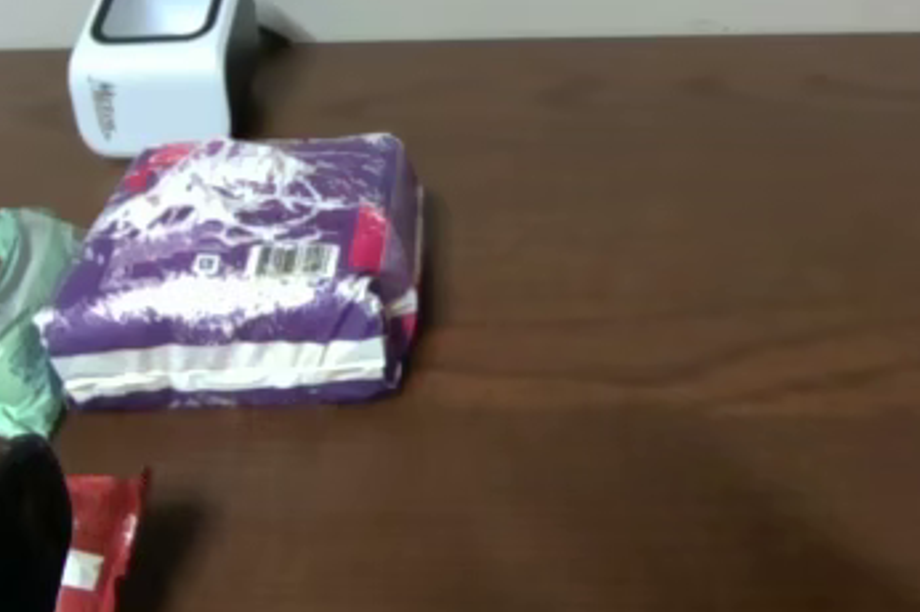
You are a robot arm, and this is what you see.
the on-screen vertical direction for getting the purple packet to the white barcode scanner is up
toward the white barcode scanner, the camera-relative depth direction for the purple packet: farther
The direction the purple packet must move sideways to be horizontally centred in the image is right.
